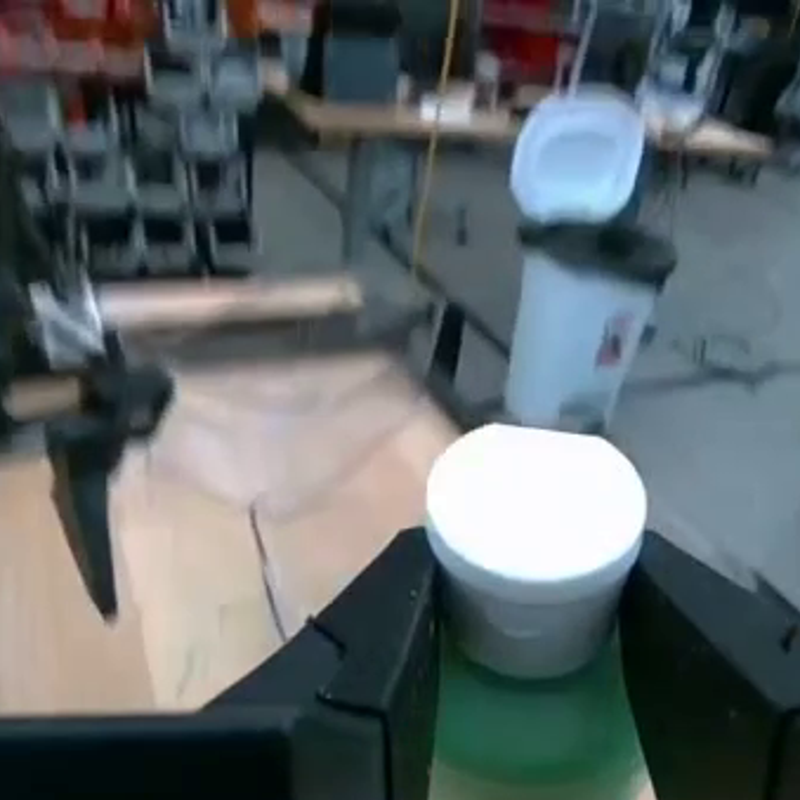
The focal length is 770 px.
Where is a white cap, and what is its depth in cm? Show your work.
Position in the image: (532, 492)
Opposite edges: (536, 430), (536, 676)
Apparent size = 676 - 430 = 246 px
Physical size ≈ 3.1 cm
Distance from the camera = focal length * physical size / apparent size = 770 * 3.1 / 246 = 9.7 cm
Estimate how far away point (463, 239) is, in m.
3.634
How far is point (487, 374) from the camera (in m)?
2.562
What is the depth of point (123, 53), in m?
1.992
